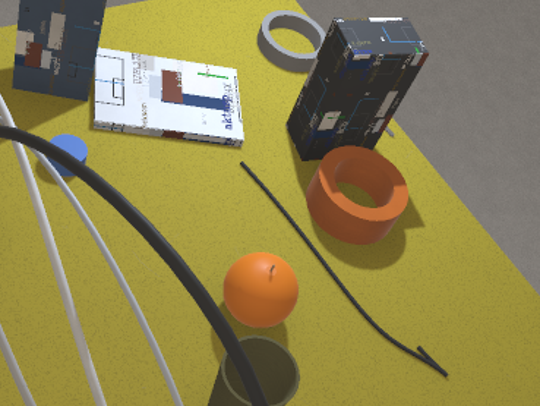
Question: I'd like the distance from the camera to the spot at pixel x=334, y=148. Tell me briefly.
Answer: Somewhere near 1080 millimetres.

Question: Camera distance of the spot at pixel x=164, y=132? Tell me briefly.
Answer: Around 1029 millimetres.

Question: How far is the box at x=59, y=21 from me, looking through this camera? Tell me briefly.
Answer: Around 938 millimetres.

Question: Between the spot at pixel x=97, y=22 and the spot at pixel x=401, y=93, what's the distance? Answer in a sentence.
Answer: They're about 361 millimetres apart.

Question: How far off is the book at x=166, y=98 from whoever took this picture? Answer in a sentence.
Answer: The camera is 1057 millimetres from the book at x=166, y=98.

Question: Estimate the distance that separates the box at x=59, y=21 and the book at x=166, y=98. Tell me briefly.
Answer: Around 170 millimetres.

